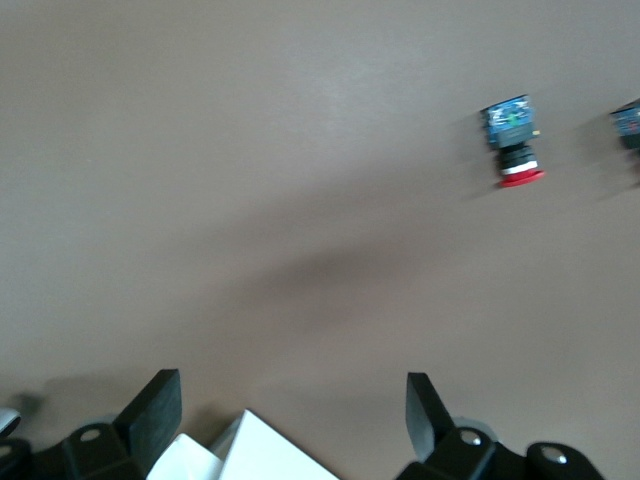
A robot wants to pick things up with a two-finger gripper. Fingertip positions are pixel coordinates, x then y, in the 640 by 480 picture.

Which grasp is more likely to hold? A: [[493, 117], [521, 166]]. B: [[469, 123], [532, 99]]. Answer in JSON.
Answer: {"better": "B", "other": "too_narrow"}

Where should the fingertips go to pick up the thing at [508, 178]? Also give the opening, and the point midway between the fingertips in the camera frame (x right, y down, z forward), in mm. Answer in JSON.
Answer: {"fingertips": [[479, 152], [536, 132]], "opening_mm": 55, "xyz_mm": [178, -95, 370]}

